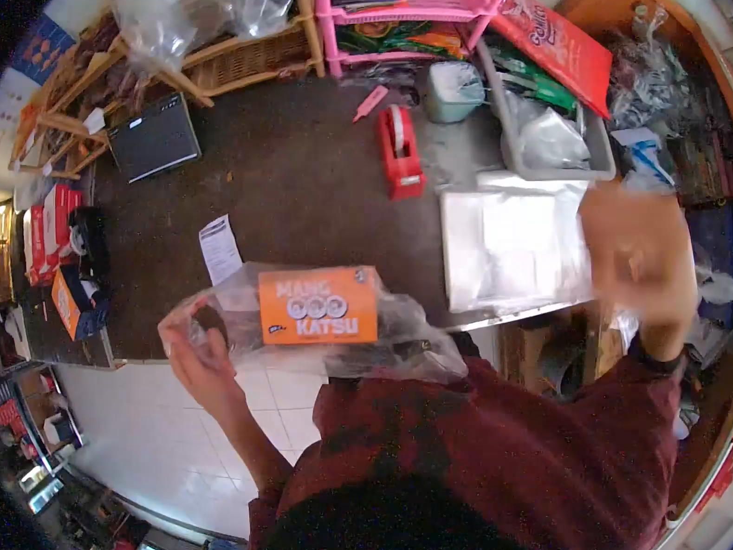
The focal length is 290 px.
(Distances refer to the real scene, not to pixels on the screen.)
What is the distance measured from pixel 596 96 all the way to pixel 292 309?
29.79 inches

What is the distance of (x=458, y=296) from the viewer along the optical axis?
0.513m

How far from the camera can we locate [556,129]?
16.19 inches

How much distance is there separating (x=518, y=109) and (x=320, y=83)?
40.6 centimetres

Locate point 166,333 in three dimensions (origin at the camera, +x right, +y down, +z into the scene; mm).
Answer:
(-180, 52, 205)

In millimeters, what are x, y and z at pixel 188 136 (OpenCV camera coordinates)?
(-377, -282, 453)

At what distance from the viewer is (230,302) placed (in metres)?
0.527

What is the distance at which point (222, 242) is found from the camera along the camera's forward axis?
1.708 feet

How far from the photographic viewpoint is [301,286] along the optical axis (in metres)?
0.413

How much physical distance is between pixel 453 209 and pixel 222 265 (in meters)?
0.457

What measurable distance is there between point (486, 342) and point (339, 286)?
1290mm

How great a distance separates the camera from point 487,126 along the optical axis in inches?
19.89

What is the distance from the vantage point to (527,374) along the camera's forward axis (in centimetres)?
121.5

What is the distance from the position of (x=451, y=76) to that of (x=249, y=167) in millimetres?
438

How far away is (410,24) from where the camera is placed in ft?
1.298

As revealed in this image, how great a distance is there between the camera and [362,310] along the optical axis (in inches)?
16.05

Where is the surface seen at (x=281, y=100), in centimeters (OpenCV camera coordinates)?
(-19.2, -37.1, 51.0)
